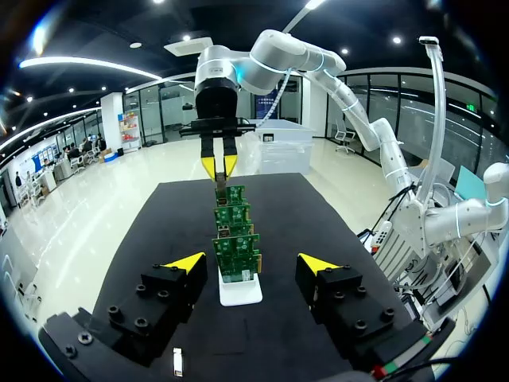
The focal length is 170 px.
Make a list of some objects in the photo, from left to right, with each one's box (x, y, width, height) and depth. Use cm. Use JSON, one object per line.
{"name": "green circuit board", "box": [213, 234, 49, 49], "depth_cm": 24.2}
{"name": "green circuit board", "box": [214, 204, 37, 24], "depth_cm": 29.3}
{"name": "green circuit board", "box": [228, 224, 26, 12], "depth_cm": 31.0}
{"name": "white office chair", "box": [334, 119, 22, 35], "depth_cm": 416.2}

